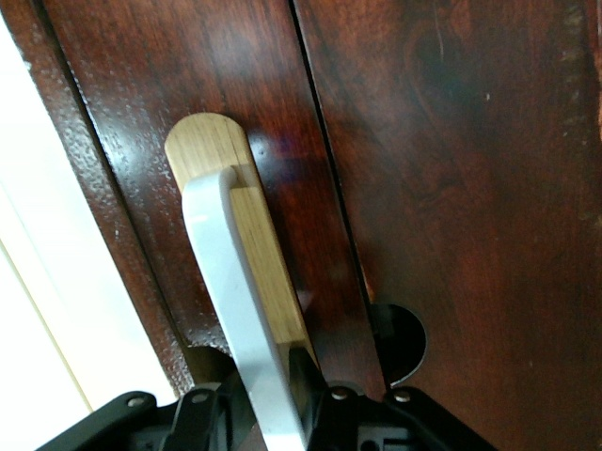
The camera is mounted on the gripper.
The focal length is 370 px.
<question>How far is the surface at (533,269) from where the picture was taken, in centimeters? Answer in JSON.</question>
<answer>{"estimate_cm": 14.9}</answer>
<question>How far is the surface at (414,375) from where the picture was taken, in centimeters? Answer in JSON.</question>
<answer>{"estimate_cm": 16.3}</answer>
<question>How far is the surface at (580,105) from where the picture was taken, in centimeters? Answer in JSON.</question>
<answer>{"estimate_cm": 13.1}</answer>
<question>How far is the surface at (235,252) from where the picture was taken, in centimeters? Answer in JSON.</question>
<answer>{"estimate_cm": 11.2}</answer>
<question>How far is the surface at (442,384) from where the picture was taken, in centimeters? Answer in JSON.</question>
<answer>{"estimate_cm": 16.5}</answer>
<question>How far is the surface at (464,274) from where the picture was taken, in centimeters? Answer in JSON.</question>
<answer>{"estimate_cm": 14.9}</answer>
